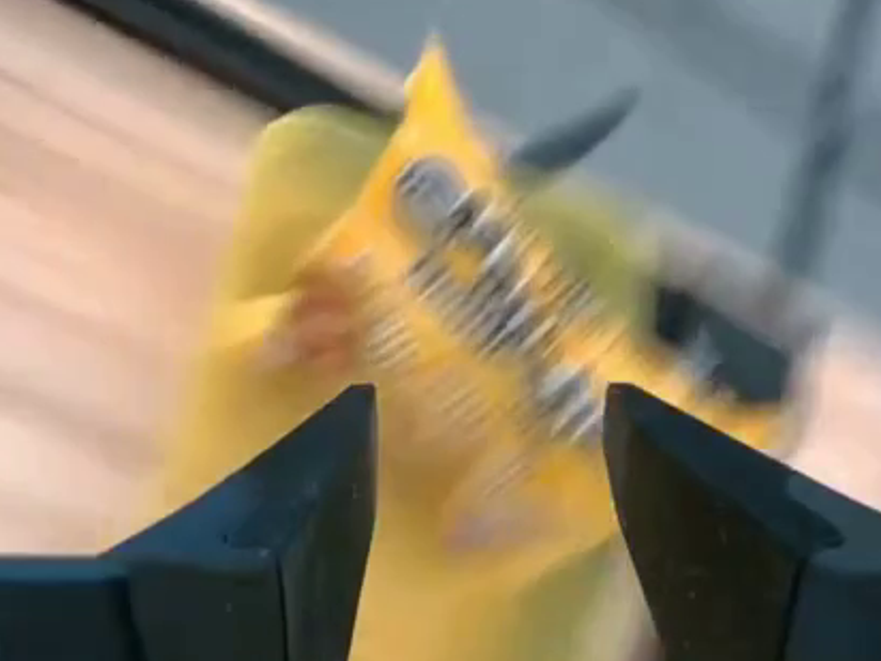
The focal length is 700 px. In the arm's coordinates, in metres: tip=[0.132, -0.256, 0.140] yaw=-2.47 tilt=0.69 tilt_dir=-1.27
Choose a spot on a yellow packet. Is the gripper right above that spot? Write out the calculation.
Yellow packet: at (482, 309)
Going straight down, the gripper lands at: (341, 454)
Gap right in the picture ≈ 0.027 m
Gap up in the picture ≈ 0.037 m
Picture right, in the arm's axes = (cos(yaw), sin(yaw)) = (cos(-2.47), sin(-2.47)) = (-0.783, -0.622)
Picture up, in the arm's axes = (-sin(yaw), cos(yaw)) = (0.622, -0.783)
Move = gap right × picture right + gap up × picture up = 0.027 × (-0.783, -0.622) + 0.037 × (0.622, -0.783) = (0.002, -0.046) m
Target = tip + move = (0.132, -0.256) + (0.002, -0.046) = (0.134, -0.302) m
Distance to move = √(0.002² + (-0.046)²) = 0.046 m
Lined up (within 0.02 m)? 0.046 ≥ 0.02, so no
